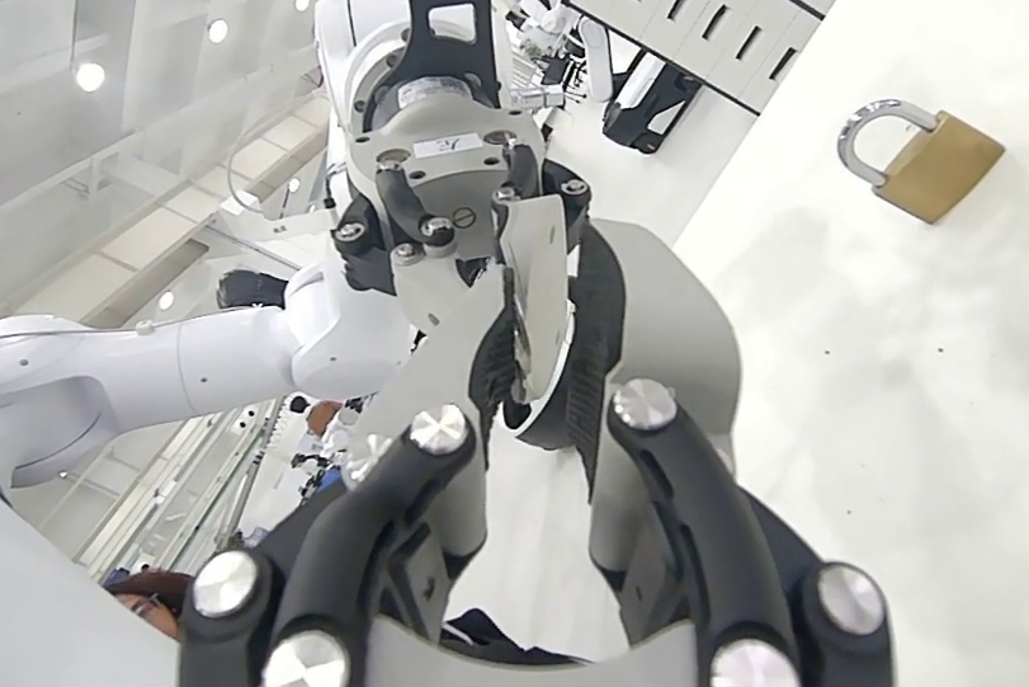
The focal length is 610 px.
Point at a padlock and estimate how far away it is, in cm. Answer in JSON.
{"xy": [948, 156], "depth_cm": 25.4}
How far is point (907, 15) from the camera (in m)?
0.36
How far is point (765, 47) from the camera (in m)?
1.93
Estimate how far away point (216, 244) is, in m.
5.75
